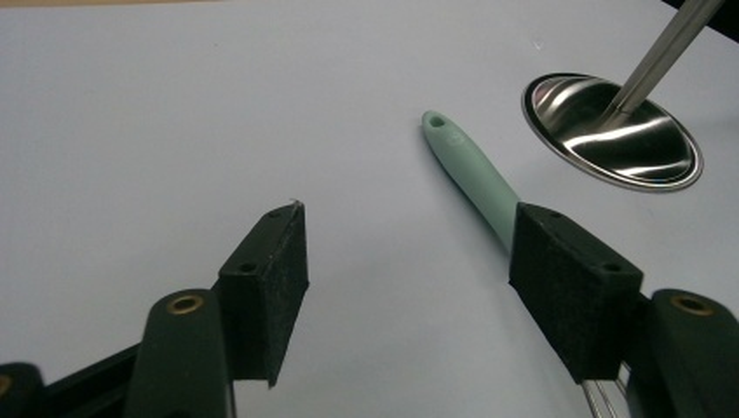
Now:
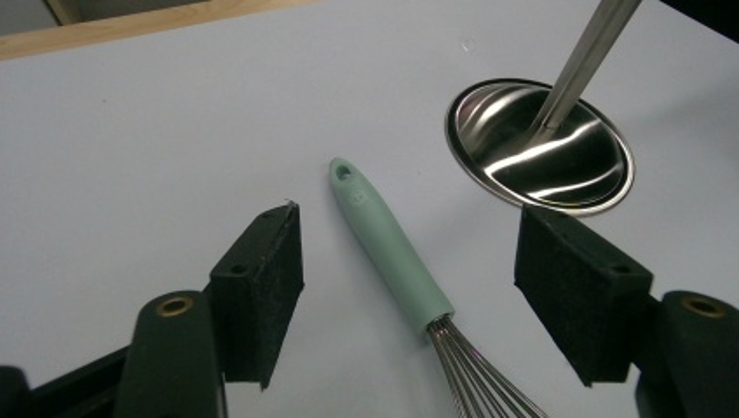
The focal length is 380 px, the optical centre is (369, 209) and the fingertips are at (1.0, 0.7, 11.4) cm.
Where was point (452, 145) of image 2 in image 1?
[530, 119]
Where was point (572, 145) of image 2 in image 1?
[647, 131]
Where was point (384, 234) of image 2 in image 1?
[481, 170]
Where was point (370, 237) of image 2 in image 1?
[467, 173]
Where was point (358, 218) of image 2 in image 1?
[454, 156]
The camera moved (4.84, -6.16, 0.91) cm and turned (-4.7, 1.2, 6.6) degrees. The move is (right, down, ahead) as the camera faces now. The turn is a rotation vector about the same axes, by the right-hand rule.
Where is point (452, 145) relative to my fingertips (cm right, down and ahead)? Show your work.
Same point in image 1: (530, 119)
Lens distortion: small
With the camera's turn undone = (530, 119) rotated by (4.7, -1.2, -6.6) degrees = (511, 68)
Disparity in y = 68 - 145 = -77 px
Pixels from centre = 68 - 209 = -141 px
Depth = (focal length * move down - pixels from centre * move ahead) / disparity = (380 * (-6.16) - (-141) * 0.91) / (-77) = (-2340.8 - (-128.31)) / (-77) = -2212.49 / (-77) = 28.7 cm
Right of the camera = (x - centre x) * depth / focal length = (452 - 369) * 28.7 / 380 = 6.3 cm
Down from the camera = (y - centre y) * depth / focal length = (145 - 209) * 28.7 / 380 = -4.8 cm
Offset = (right, down, depth) - fingertips = (6.3, -4.8, 28.7) - (1.0, 0.7, 11.4) = (5.3, -5.5, 17.3) cm
Would the fingertips close on that exact spot? no
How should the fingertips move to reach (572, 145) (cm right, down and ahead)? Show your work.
Same point in image 1: (647, 131)
Lens distortion: small
With the camera's turn undone = (647, 131) rotated by (4.7, -1.2, -6.6) degrees = (629, 68)
Disparity in y = 68 - 145 = -77 px
Pixels from centre = 68 - 209 = -141 px
Depth = (focal length * move down - pixels from centre * move ahead) / disparity = (380 * (-6.16) - (-141) * 0.91) / (-77) = (-2340.8 - (-128.31)) / (-77) = -2212.49 / (-77) = 28.7 cm
Right of the camera ≈ 15.5 cm
Down from the camera ≈ -4.9 cm
Offset = (right, down, depth) - fingertips = (15.5, -4.9, 28.7) - (1.0, 0.7, 11.4) = (14.5, -5.6, 17.3) cm
Would the fingertips close on that exact spot? no
